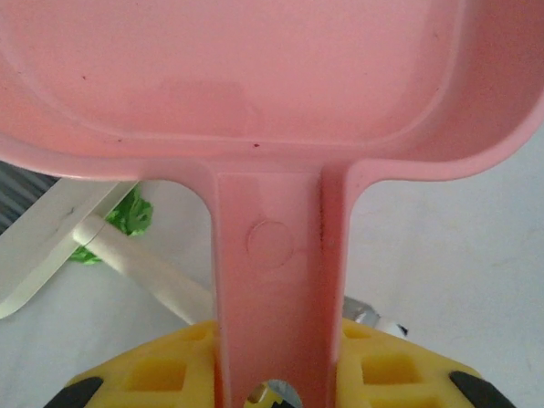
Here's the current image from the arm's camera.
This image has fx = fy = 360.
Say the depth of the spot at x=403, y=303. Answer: About 33.0 cm.
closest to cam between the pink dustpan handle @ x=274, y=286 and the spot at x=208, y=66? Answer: The pink dustpan handle @ x=274, y=286.
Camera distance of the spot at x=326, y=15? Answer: About 9.7 cm.
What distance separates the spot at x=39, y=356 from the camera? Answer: About 22.2 cm.
